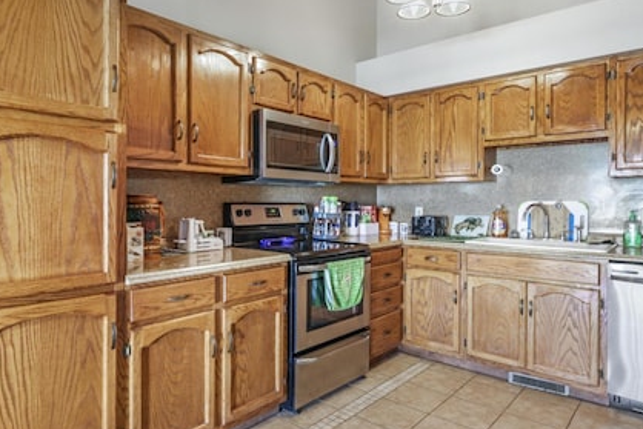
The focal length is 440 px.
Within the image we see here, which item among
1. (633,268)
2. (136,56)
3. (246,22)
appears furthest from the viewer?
(246,22)

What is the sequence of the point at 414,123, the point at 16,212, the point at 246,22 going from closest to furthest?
the point at 16,212, the point at 246,22, the point at 414,123

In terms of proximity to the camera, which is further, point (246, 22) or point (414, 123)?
point (414, 123)

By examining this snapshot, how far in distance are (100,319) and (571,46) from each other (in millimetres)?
3266

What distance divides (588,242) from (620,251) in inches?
16.3

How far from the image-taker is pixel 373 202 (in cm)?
434

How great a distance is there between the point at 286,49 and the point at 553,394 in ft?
10.2

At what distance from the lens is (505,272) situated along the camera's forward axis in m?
3.04

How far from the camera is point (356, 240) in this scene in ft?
11.3

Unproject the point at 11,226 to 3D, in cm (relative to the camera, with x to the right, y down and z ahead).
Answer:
(-105, 4, 146)

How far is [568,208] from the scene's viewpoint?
3350mm

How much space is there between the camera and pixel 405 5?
2980mm

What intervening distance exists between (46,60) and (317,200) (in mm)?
2458

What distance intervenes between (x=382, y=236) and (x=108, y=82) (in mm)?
2645

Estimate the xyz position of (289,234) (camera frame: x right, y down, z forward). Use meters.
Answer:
(-0.25, 0.15, 3.41)

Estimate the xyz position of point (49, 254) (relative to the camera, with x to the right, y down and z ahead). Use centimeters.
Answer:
(-97, 14, 155)

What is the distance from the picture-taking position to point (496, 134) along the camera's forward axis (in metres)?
3.37

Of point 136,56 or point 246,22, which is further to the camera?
point 246,22

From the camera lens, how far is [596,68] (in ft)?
9.75

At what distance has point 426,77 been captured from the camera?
3677 mm

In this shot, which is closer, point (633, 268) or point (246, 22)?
point (633, 268)

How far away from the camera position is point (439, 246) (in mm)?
3312

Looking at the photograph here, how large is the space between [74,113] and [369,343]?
7.86 ft
